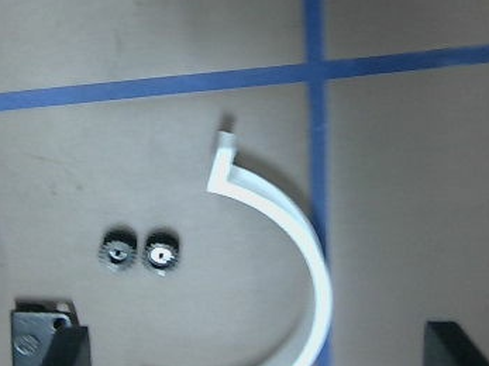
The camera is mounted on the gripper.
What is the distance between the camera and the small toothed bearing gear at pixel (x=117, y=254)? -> 14.6 in.
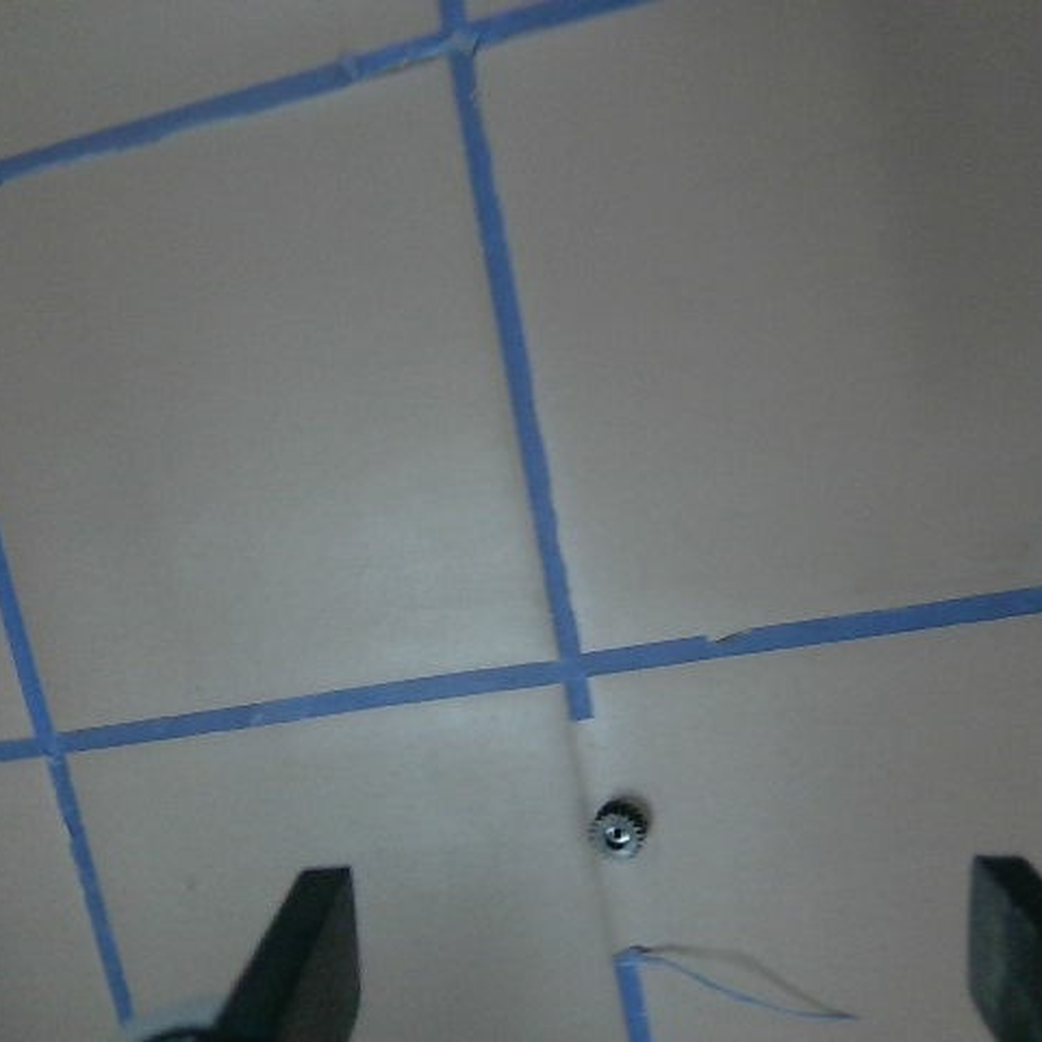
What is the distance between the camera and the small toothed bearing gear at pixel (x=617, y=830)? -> 16.0 in.
